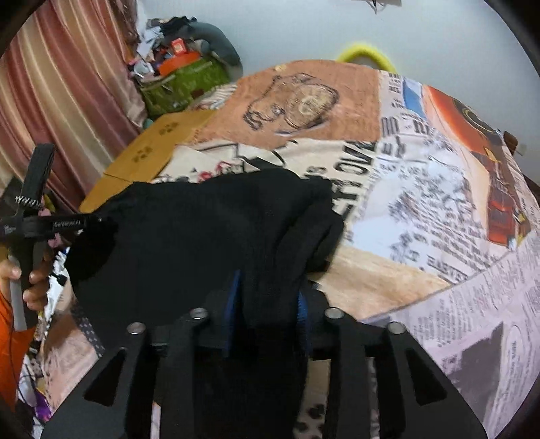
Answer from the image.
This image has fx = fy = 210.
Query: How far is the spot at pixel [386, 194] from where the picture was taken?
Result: 0.163 m
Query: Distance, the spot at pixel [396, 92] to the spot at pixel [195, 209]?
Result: 0.479 m
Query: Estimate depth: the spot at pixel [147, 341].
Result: 0.061 m
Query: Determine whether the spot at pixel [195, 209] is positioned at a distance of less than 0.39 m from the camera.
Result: yep
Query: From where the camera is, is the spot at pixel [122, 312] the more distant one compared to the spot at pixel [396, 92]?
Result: nope
